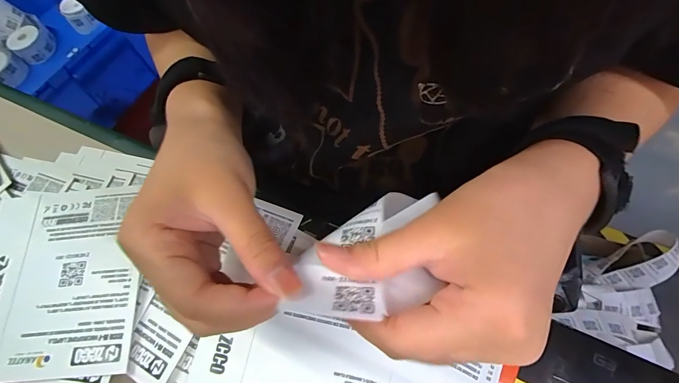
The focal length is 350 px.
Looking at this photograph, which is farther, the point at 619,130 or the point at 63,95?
the point at 63,95

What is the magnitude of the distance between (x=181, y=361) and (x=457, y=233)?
0.174 meters

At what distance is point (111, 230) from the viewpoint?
22.8 centimetres

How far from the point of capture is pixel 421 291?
0.477 ft

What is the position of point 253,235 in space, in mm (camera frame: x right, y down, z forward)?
(-35, 18, 138)

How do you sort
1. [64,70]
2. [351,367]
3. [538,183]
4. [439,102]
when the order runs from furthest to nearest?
[64,70] > [351,367] > [439,102] > [538,183]

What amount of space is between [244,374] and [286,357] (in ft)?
0.081

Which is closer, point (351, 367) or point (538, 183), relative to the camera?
point (538, 183)

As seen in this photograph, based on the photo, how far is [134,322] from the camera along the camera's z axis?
0.676ft

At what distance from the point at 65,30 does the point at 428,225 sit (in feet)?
3.347

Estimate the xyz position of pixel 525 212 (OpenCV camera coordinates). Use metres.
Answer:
(0.068, 0.008, 0.129)

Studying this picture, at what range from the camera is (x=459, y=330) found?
0.375 feet

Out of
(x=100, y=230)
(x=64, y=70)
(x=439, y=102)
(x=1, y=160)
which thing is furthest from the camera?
(x=64, y=70)

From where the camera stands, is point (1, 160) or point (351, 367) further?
point (1, 160)

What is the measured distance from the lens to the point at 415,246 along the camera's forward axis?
13.7 centimetres

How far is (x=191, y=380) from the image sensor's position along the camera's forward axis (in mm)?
190

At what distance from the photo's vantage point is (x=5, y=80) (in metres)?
0.707

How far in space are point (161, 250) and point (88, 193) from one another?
0.159 meters

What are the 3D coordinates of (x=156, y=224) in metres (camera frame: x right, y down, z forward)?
(-0.073, 0.013, 0.136)

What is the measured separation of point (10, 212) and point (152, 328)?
14.0cm

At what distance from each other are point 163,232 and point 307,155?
0.477 ft

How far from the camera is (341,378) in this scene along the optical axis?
191mm

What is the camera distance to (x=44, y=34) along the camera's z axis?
748 millimetres
